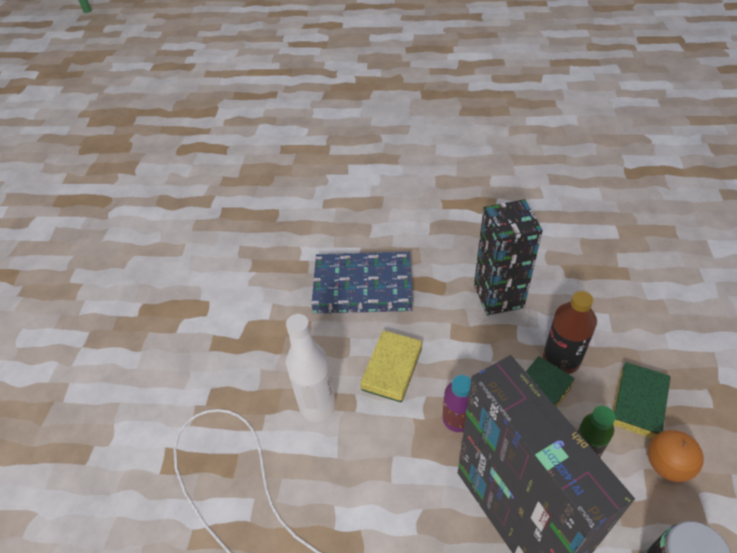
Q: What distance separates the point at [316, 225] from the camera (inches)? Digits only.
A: 49.7
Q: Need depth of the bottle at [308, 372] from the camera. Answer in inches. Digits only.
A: 34.0
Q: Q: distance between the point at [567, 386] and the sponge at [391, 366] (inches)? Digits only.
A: 11.0
